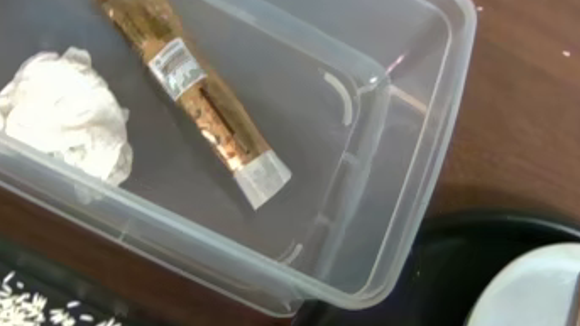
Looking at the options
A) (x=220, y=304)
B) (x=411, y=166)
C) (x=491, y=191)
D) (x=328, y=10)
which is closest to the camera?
(x=411, y=166)

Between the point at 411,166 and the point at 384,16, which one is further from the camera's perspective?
the point at 384,16

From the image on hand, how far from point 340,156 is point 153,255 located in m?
0.138

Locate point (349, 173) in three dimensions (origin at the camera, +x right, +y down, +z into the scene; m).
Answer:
(0.037, 0.007, 0.363)

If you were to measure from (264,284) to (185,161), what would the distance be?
0.293 ft

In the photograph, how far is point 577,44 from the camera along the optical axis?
0.473m

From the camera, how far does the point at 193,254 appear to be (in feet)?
0.995

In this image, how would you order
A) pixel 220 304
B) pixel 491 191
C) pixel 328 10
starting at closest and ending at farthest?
pixel 220 304
pixel 328 10
pixel 491 191

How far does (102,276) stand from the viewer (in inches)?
11.87

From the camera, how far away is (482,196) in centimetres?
39.8

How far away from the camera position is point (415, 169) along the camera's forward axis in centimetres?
27.1

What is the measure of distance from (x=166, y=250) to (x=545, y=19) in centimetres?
36.3

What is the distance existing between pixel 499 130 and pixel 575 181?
68 mm

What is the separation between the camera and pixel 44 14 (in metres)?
0.339

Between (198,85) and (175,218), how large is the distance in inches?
4.70

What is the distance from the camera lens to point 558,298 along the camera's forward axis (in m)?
0.378

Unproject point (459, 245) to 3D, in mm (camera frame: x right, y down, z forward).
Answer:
(111, 55, 373)

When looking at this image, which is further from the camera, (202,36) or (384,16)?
(202,36)

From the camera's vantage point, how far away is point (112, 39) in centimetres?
34.6

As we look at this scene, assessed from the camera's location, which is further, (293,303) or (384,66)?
(384,66)

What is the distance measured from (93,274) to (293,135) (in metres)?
0.152

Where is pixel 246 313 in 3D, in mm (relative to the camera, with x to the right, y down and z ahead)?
(-26, 89, 319)

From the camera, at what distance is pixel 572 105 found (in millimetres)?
450
